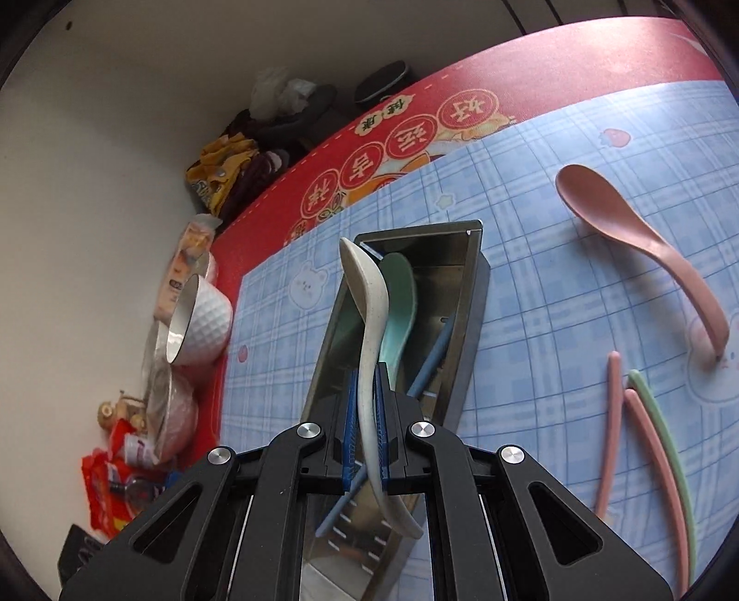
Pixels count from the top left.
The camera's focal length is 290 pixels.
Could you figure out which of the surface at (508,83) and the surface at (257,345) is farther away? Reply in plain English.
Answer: The surface at (257,345).
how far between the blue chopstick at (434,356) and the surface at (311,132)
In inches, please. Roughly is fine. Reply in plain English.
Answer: approx 41 in
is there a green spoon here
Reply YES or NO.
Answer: YES
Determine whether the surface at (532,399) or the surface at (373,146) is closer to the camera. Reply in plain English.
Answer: That's the surface at (532,399).
